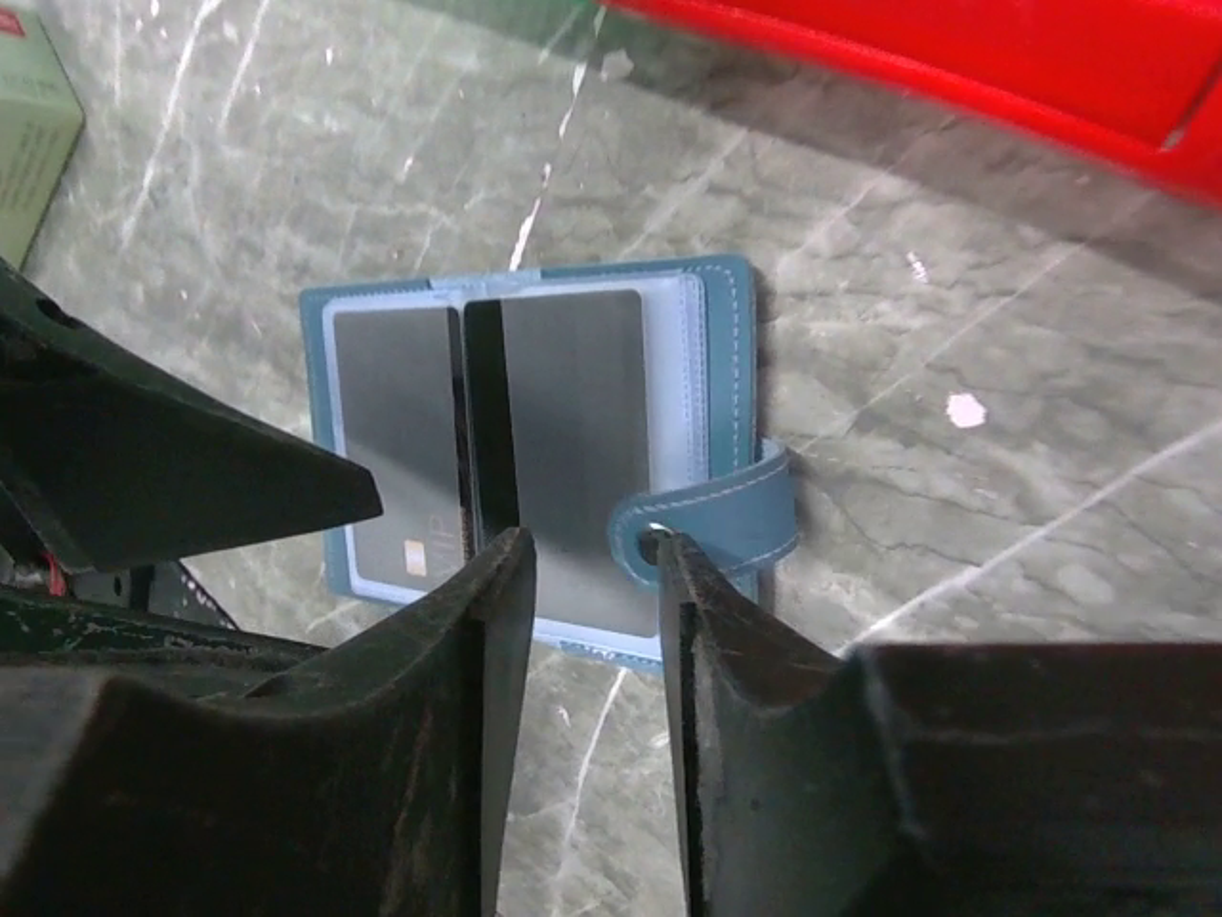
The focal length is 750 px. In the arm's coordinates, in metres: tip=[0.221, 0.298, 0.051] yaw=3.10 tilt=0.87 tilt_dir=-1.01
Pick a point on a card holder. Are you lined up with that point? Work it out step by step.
Card holder: pixel (600, 392)
Spot straight below the gripper: (626, 530)
Offset right in the picture ≈ -0.024 m
Offset up in the picture ≈ 0.024 m
Picture right, in the arm's axes = (cos(yaw), sin(yaw)) = (cos(3.10), sin(3.10)) = (-0.999, 0.042)
Picture up, in the arm's axes = (-sin(yaw), cos(yaw)) = (-0.042, -0.999)
Move = offset right * picture right + offset up * picture up = -0.024 * (-0.999, 0.042) + 0.024 * (-0.042, -0.999) = (0.023, -0.025) m
New position = tip + move = (0.221, 0.298) + (0.023, -0.025) = (0.244, 0.273) m
Distance to move = sqrt(0.023^2 + (-0.025)^2) = 0.034 m
Lined up (within 0.02 m)? 0.034 >= 0.02, so no
